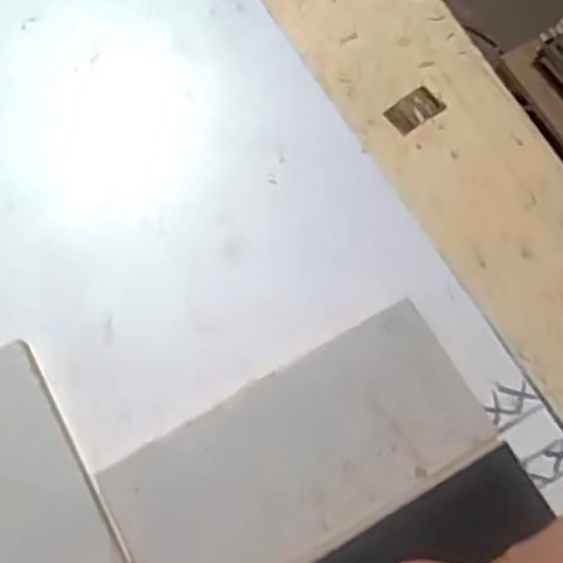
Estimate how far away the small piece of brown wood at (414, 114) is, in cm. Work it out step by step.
Edges: (391, 125), (435, 96)
Actual size ≈ 3.4 cm
Size in the image = √((435 − 391)² + (125 − 96)²) = 53 px
Focal length ≈ 740 px
Depth = focal length × actual size ÷ size in the image = 740 × 3.4 ÷ 53 = 47.5 cm
